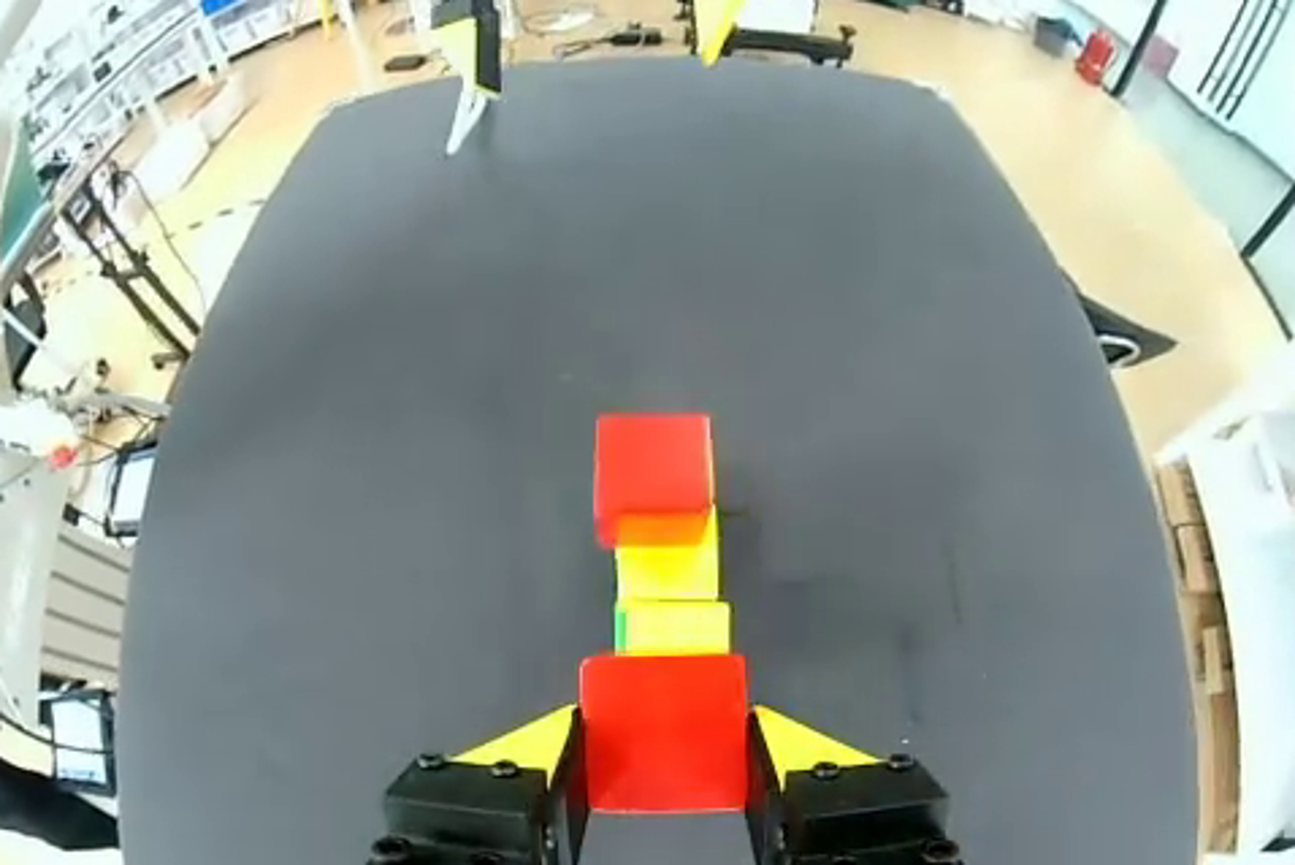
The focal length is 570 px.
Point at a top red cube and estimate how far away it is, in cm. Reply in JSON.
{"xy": [654, 492], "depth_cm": 14.9}
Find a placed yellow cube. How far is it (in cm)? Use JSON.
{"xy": [648, 627], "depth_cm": 16.4}
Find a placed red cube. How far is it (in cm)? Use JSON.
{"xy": [665, 717], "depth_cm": 10.8}
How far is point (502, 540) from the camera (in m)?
0.27
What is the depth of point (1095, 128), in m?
2.00
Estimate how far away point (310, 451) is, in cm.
27.8
